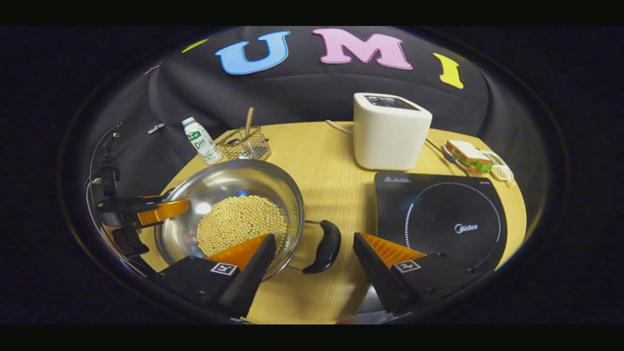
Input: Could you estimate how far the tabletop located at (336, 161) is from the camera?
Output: Roughly 0.310 metres.
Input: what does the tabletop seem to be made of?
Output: It looks like light-colored wood or a wood-look laminate.
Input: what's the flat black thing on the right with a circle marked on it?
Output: It looks like a portable induction cooktop with Midea branding.
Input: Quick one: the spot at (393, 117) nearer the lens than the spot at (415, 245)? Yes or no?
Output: No.
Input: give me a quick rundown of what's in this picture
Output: A fisheye gripper view of a light wood table with a metal pan holding small pale-yellow round pieces, a black Midea cooktop, a white toaster-like appliance, a white and green bottle, a wire basket and a sandwich-like item, with colorful UMI letters on black cloth behind.
